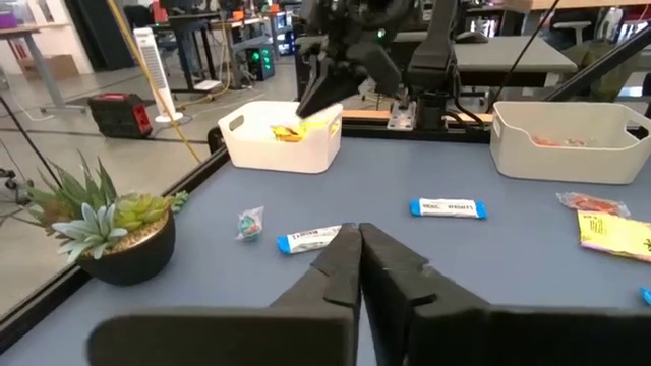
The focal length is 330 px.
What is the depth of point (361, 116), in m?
0.738
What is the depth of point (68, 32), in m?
5.070
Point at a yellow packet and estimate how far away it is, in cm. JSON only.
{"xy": [615, 235], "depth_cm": 35.8}
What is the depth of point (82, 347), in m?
0.288
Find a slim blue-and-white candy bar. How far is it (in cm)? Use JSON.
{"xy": [423, 207], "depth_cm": 42.8}
